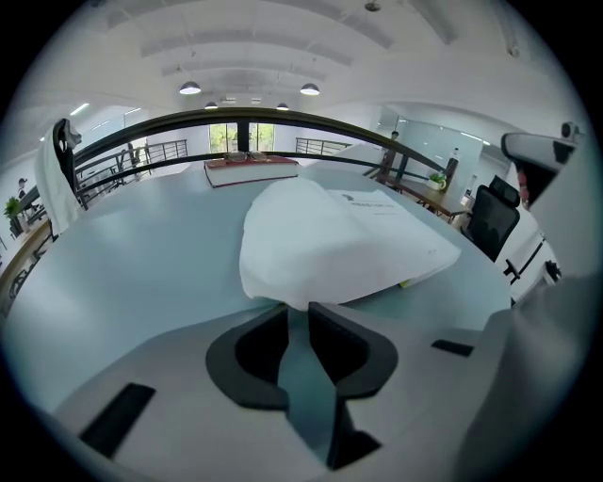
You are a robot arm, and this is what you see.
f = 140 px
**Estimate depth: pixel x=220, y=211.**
That's 0.246 m.

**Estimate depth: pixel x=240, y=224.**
That's 0.220 m.

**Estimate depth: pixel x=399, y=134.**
That's 3.564 m.

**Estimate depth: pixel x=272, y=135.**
That's 6.185 m.

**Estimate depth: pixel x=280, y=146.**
That's 6.583 m.

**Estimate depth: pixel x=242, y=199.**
That's 0.294 m.

